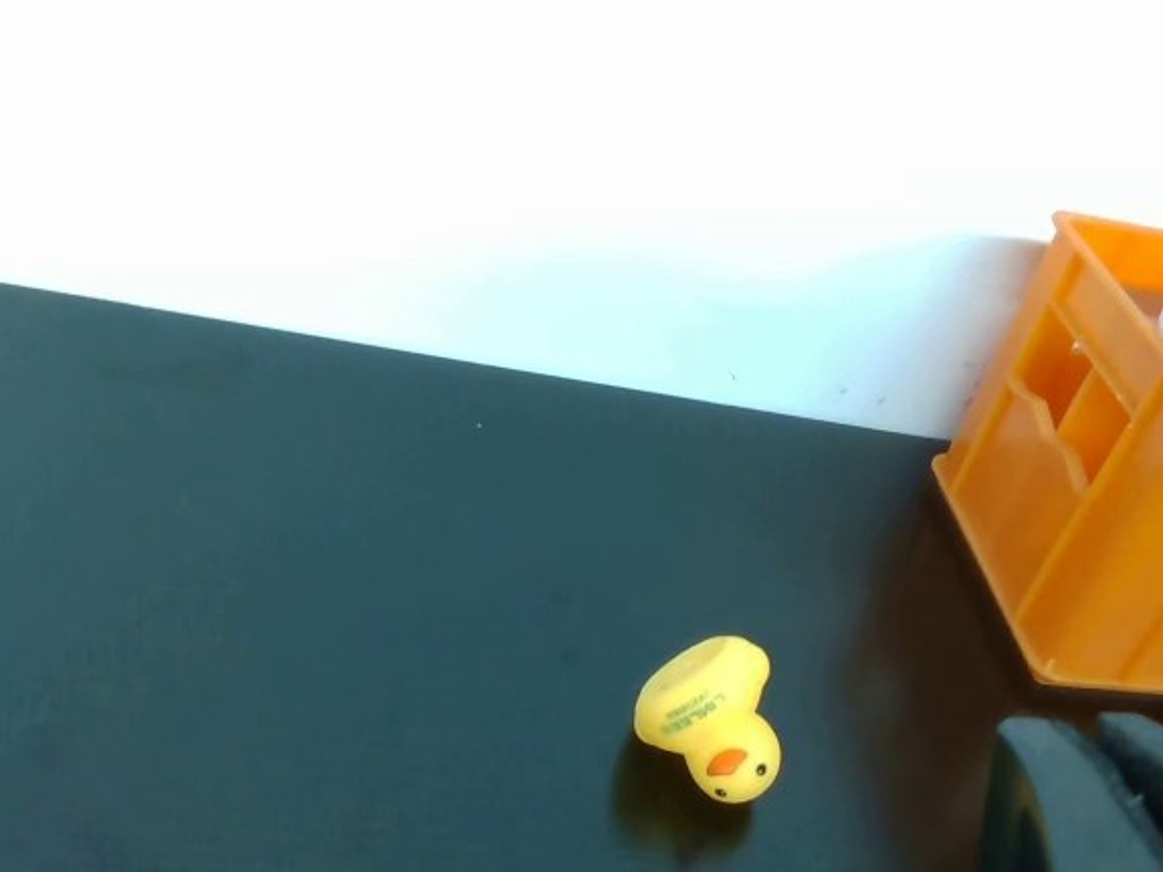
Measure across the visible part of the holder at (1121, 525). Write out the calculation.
Physical span ≈ 19.4 cm
Opposite edges: (1096, 216), (1096, 689)
Span in pixels = 689 − 216 = 473 px
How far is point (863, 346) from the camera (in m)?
0.581
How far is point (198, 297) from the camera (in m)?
0.547
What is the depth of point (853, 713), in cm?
44.8
